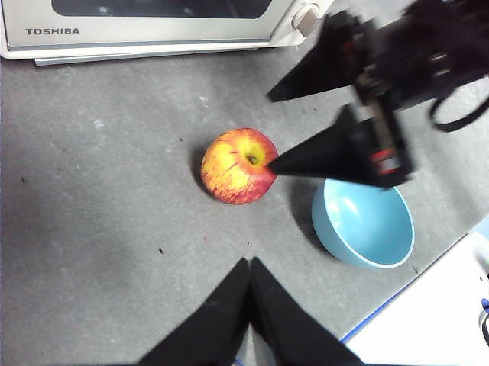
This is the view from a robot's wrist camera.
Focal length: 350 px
- If the image were rotated a full 360 degrees, which side would the blue bowl near [362, 223] be on, right or left?
- right
- If this photo were printed and then turned round through a full circle, which side would the blue bowl near [362, 223] be on, left or right?
- right
